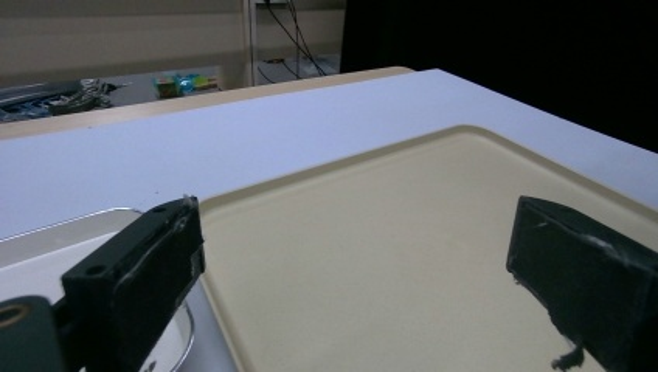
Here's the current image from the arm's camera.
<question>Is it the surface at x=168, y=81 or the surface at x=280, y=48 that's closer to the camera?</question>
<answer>the surface at x=280, y=48</answer>
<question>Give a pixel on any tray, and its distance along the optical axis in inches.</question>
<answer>x=404, y=256, 11in</answer>
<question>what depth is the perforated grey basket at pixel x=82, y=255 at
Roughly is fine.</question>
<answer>I'd need a view that shows the perforated grey basket, and this one doesn't.</answer>
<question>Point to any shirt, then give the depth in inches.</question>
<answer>I can't spot any shirt.</answer>
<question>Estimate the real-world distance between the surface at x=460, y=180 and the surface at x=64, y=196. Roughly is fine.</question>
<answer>15in</answer>
